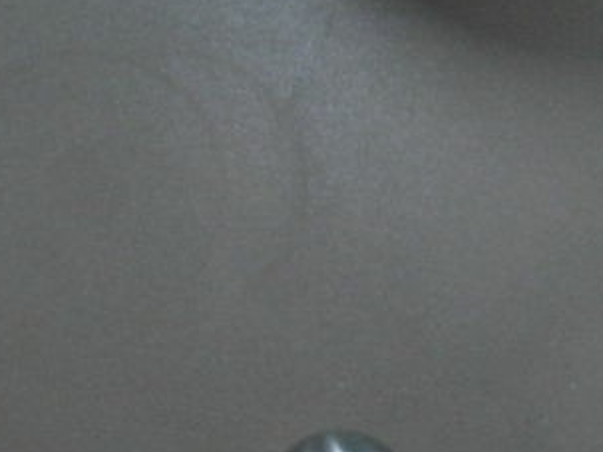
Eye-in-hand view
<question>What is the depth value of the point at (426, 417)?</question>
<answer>approximately 17.5 cm</answer>
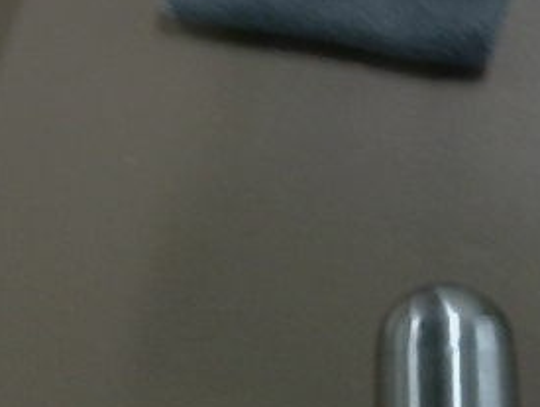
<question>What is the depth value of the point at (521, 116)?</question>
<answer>approximately 29.6 cm</answer>
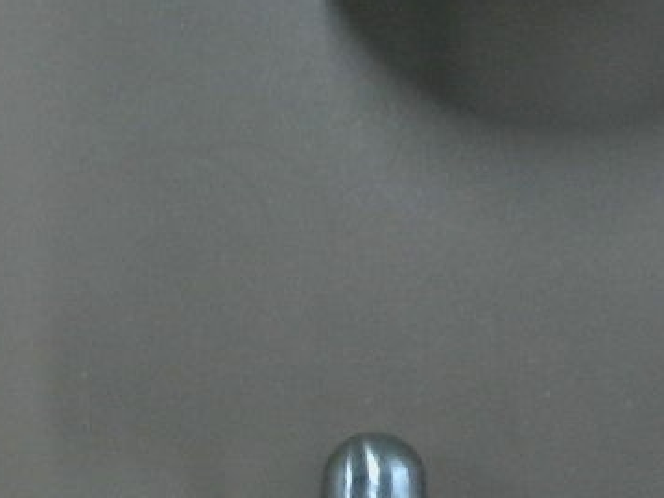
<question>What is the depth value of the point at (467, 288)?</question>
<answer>approximately 21.6 cm</answer>
